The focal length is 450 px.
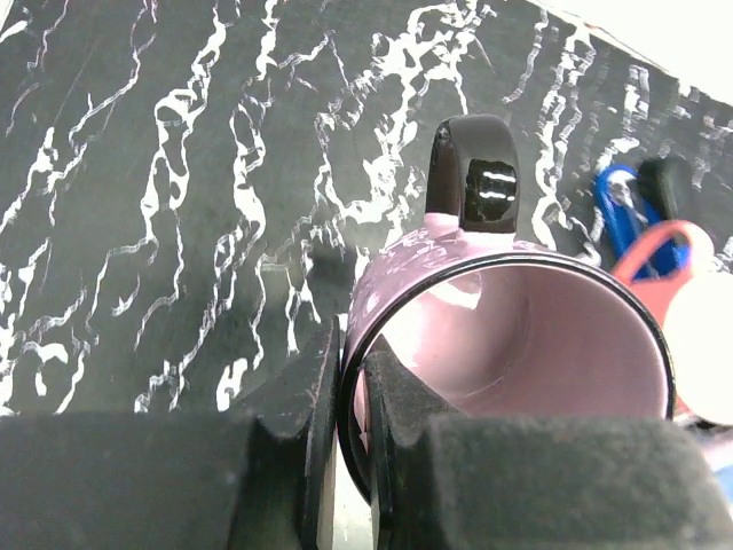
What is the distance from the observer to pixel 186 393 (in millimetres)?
288

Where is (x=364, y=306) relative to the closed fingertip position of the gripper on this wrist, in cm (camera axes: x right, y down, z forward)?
(0.4, -1.1, -2.2)

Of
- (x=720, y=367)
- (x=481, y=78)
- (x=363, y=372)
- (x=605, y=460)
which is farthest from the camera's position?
(x=481, y=78)

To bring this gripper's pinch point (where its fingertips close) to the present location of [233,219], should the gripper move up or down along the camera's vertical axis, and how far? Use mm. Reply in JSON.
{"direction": "up", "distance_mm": 58}

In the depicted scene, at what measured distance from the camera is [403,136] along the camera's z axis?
1.065 ft

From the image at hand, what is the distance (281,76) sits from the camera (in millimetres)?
308

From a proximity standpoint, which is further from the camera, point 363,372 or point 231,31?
point 231,31

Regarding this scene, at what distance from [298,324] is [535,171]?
21.5 cm

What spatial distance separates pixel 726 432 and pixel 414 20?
13.09 inches

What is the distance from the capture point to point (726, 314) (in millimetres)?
260

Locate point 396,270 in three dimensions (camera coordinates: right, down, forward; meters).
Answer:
(0.011, -0.002, 0.125)

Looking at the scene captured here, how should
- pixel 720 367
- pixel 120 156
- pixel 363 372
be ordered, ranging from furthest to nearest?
pixel 120 156
pixel 720 367
pixel 363 372

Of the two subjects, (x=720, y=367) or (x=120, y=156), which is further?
(x=120, y=156)

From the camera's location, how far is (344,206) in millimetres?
314

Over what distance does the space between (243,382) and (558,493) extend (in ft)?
0.93

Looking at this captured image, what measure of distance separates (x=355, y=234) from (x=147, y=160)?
145 mm

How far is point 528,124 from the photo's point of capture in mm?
346

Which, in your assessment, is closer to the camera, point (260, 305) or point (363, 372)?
point (363, 372)

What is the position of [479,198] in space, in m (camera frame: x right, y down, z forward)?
(0.031, -0.020, 0.115)

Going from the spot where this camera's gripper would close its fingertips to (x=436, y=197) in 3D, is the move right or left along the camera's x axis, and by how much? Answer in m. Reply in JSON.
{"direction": "right", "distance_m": 0.025}

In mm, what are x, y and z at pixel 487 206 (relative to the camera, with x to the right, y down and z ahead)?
(33, -18, 115)

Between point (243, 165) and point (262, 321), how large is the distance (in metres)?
0.10

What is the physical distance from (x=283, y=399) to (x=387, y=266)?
0.201 feet

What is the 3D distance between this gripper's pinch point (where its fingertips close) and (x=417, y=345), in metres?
0.03

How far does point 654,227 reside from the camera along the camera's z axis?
0.972 ft

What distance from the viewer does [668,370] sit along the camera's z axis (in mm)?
116

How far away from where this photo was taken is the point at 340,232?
0.31 meters
